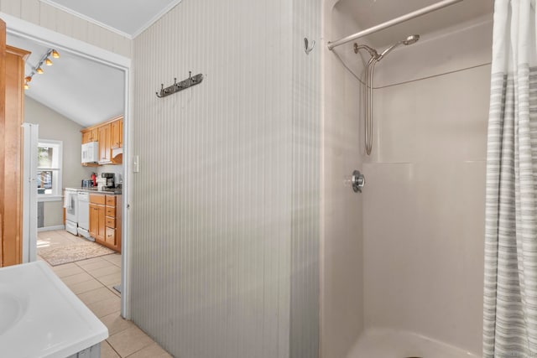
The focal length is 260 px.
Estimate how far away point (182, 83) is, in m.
1.643
